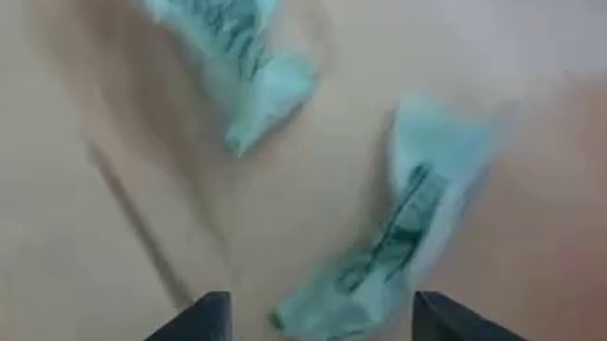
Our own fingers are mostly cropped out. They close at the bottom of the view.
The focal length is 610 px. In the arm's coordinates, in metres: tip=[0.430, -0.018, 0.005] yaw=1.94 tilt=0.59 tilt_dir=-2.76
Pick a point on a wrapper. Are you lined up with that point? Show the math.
Wrapper: pixel (375, 262)
Where the gripper would land: (335, 323)
Gap right in the image: about 0.007 m
Gap up in the image: about 0.011 m
Image right, in the arm's axes = (cos(yaw), sin(yaw)) = (cos(1.94), sin(1.94)) = (-0.361, 0.933)
Image up, in the arm's axes = (-sin(yaw), cos(yaw)) = (-0.933, -0.361)
Move = gap right * image right + gap up * image up = 0.007 * (-0.361, 0.933) + 0.011 * (-0.933, -0.361) = (-0.013, 0.003) m
Target = tip + move = (0.430, -0.018) + (-0.013, 0.003) = (0.417, -0.015) m
Length of the move = sqrt((-0.013)^2 + 0.003^2) = 0.013 m
Lined up (within 0.02 m)? 0.013 < 0.02, so yes
